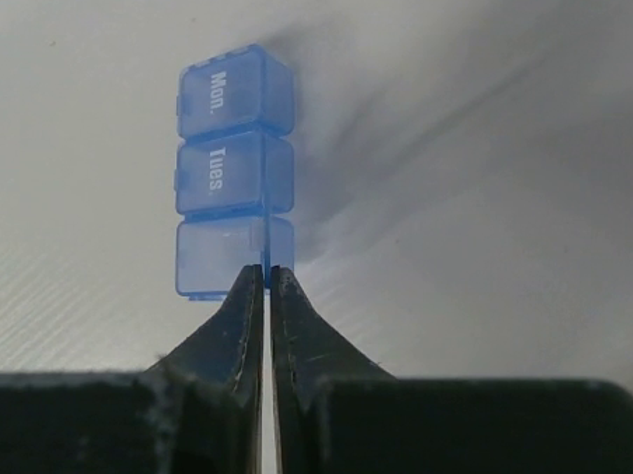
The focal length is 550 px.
How much further away from here is point column 105, row 216 than point column 500, row 292?
=> Around 2.1 in, I think.
Estimate how far from the lens point column 172, row 252 is.
=> Point column 172, row 252 sits about 8.9 in away.
How far is point column 542, row 332 to point column 172, row 252?
=> It comes to 5.6 in.
What is the depth value of point column 212, row 169?
=> Around 7.1 in.
Based on this photo, what's the distance between point column 105, row 216 and point column 321, row 306?
=> Roughly 4.2 in.
Let me know the depth of point column 321, row 306.
=> Approximately 8.1 in.
What is the depth value of point column 160, row 21?
=> 8.8 in.
What's the distance from my viewpoint to point column 542, row 332?
=> Around 7.2 in.
